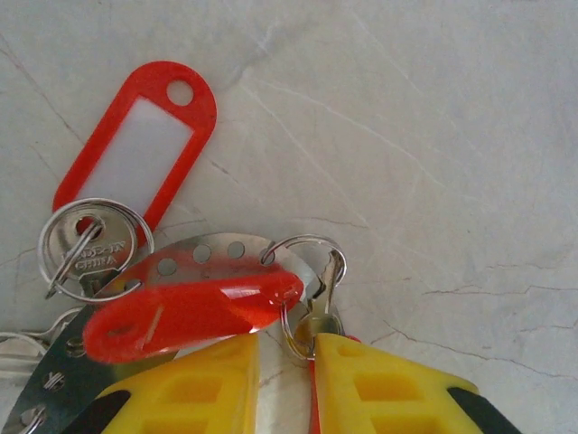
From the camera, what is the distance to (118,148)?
0.268 ft

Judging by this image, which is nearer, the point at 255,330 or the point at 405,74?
the point at 255,330

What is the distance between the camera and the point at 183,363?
0.074 m

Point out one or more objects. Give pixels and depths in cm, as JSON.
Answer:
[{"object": "glossy red tag", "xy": [190, 313], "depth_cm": 7.6}, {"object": "metal key", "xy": [323, 304], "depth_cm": 9.9}]

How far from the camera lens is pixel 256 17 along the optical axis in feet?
0.293

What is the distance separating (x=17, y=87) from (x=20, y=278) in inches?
1.62

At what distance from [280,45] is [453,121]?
0.203 ft

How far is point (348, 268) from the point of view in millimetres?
106

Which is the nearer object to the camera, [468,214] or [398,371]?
[398,371]

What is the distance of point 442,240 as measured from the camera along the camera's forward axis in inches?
4.63

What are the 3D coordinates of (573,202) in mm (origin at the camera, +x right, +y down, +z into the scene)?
(115, -6, 139)

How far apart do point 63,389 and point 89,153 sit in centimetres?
5.1

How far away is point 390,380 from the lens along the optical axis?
72 mm

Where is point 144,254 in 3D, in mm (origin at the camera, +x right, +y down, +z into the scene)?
(-33, 9, 85)

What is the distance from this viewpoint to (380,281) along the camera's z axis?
111mm

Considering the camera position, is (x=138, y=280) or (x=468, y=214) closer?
(x=138, y=280)

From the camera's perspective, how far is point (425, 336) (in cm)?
11.9

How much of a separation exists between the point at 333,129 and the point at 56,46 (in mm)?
69
